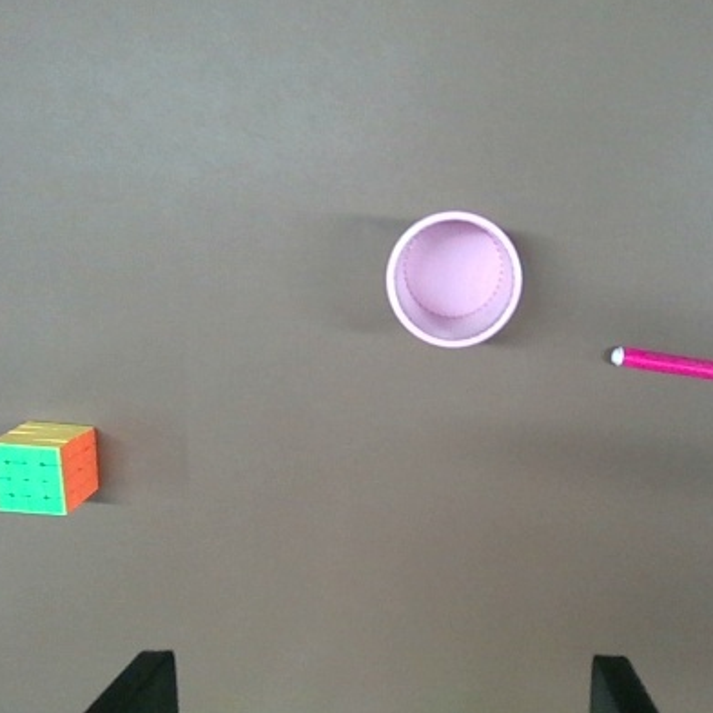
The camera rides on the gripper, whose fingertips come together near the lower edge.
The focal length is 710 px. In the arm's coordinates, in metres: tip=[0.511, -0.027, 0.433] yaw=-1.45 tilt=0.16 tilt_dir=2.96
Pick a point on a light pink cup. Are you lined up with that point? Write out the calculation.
Light pink cup: at (452, 269)
Where the gripper would land: (440, 379)
Offset right in the picture ≈ 0.010 m
Offset up in the picture ≈ 0.090 m
Picture right, in the arm's axes = (cos(yaw), sin(yaw)) = (cos(-1.45), sin(-1.45)) = (0.121, -0.993)
Picture up, in the arm's axes = (-sin(yaw), cos(yaw)) = (0.993, 0.121)
Move = offset right · picture right + offset up · picture up = 0.010 · (0.121, -0.993) + 0.090 · (0.993, 0.121) = (0.091, 0.001) m
Target = tip + move = (0.511, -0.027) + (0.091, 0.001) = (0.602, -0.026) m
Distance to move = √(0.091² + 0.001²) = 0.091 m
Lined up (within 0.02 m)? 0.091 ≥ 0.02, so no
